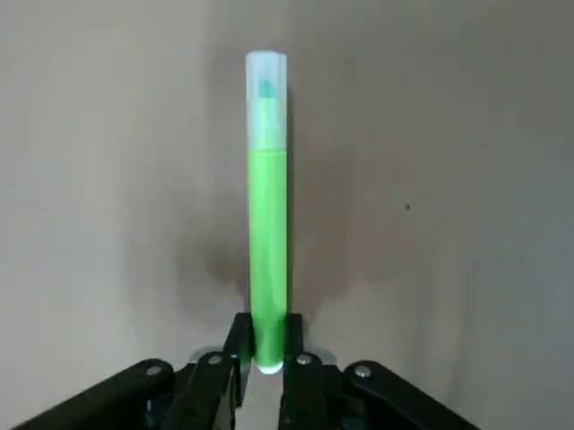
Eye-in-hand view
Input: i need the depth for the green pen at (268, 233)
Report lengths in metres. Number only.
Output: 0.131
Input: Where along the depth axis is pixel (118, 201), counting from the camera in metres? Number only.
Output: 0.156
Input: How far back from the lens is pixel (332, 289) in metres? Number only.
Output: 0.160
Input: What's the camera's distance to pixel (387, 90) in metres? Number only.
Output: 0.140
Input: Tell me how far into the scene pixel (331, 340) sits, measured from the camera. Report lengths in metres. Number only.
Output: 0.165
